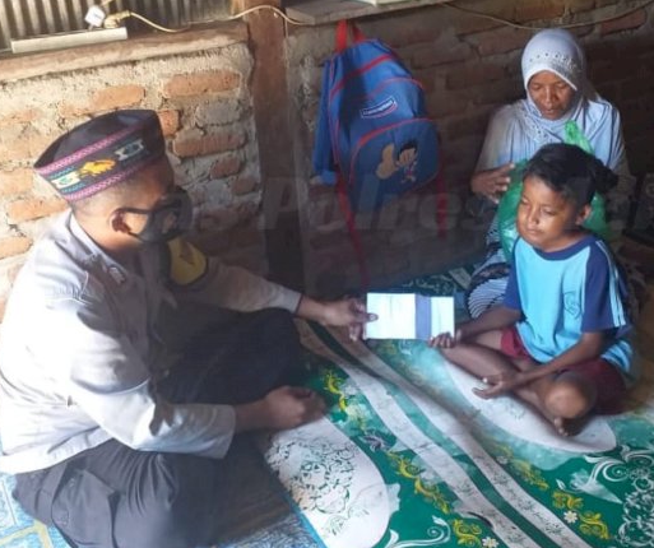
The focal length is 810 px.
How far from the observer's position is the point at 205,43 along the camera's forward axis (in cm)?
205

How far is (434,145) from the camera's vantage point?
2301 millimetres

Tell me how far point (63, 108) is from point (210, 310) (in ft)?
2.04

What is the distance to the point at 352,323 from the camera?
2.15 m

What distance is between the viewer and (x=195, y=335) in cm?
210

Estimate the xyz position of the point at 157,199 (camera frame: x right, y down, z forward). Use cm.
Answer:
(-35, -15, 167)

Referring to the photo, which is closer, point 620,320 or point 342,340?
point 620,320

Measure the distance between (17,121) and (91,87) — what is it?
19cm

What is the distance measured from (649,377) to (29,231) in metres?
1.64

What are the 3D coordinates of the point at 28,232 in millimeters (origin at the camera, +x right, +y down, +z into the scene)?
(-744, -105, 2052)

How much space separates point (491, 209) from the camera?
2.54 m

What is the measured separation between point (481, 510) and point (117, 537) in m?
0.76

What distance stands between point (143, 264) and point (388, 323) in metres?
0.68

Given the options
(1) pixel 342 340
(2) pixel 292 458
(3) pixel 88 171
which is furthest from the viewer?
(1) pixel 342 340

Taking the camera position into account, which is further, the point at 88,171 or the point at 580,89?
the point at 580,89

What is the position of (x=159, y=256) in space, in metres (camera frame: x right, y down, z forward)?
(-0.38, -0.04, 1.89)

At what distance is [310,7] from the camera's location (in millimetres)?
2122

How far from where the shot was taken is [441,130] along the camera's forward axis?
2536mm

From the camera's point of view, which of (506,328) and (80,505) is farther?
(506,328)

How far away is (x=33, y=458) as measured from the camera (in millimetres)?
1784

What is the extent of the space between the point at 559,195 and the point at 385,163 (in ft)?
1.93

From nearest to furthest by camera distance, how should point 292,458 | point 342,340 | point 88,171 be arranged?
point 88,171 < point 292,458 < point 342,340

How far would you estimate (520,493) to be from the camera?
1.80 m
